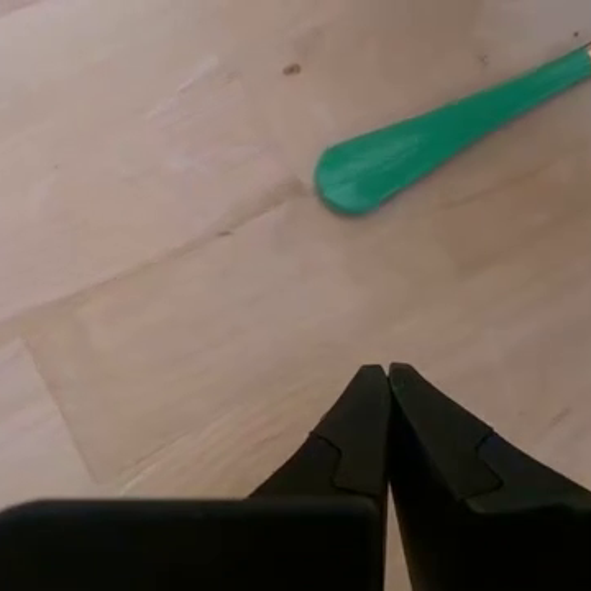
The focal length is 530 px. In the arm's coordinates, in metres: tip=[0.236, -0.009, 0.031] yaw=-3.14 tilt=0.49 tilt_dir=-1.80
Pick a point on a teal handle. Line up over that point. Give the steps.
Teal handle: at (383, 161)
Going straight down, the gripper lands at: (351, 388)
Gap right in the picture ≈ 0.010 m
Gap up in the picture ≈ 0.065 m
Picture right, in the arm's axes = (cos(yaw), sin(yaw)) = (cos(-3.14), sin(-3.14)) = (-1.000, -0.002)
Picture up, in the arm's axes = (-sin(yaw), cos(yaw)) = (0.002, -1.000)
Move = gap right × picture right + gap up × picture up = 0.010 × (-1.000, -0.002) + 0.065 × (0.002, -1.000) = (-0.010, -0.065) m
New position = tip + move = (0.236, -0.009) + (-0.010, -0.065) = (0.226, -0.074) m
Length of the move = √((-0.010)² + (-0.065)²) = 0.066 m
Lined up before the move (within 0.02 m)? 0.066 ≥ 0.02, so no
